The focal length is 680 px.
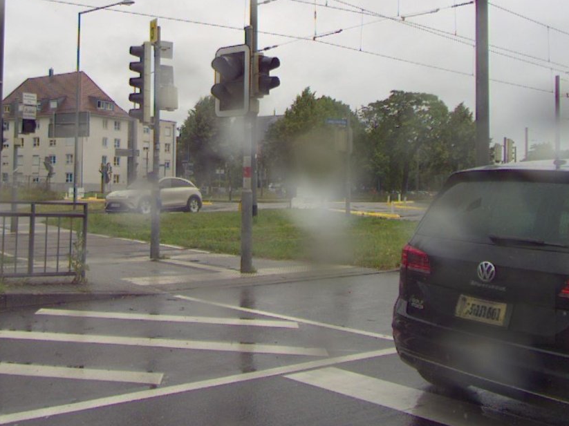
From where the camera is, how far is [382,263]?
4.16 metres

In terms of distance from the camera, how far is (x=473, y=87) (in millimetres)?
17799

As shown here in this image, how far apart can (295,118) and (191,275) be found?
67930 mm

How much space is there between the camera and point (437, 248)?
395 cm

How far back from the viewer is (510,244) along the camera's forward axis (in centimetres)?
369

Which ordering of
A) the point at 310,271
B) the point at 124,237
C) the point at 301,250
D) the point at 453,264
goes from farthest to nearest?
1. the point at 124,237
2. the point at 301,250
3. the point at 310,271
4. the point at 453,264

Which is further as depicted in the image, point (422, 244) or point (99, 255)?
point (99, 255)

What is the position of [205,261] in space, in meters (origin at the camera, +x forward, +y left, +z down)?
(10.78, 1.26, 0.74)

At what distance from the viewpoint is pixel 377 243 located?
4.21m

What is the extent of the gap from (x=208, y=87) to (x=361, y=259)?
19.3 ft

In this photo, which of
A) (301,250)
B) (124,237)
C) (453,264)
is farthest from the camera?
(124,237)

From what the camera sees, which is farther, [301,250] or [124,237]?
[124,237]

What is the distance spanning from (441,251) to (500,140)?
36.3 meters

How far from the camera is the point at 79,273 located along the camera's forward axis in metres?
8.20

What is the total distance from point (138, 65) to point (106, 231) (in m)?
5.96

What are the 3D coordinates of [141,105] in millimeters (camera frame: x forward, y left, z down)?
(11566, 2487, -1796)

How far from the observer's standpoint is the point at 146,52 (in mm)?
11759

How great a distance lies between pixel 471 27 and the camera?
17.8 m

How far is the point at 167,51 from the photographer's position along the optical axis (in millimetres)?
12245

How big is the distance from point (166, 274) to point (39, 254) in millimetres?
3391

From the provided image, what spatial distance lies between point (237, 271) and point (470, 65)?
411 inches

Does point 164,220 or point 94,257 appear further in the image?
point 164,220

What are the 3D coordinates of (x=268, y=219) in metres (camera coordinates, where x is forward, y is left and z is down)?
(22.04, 0.57, 0.18)
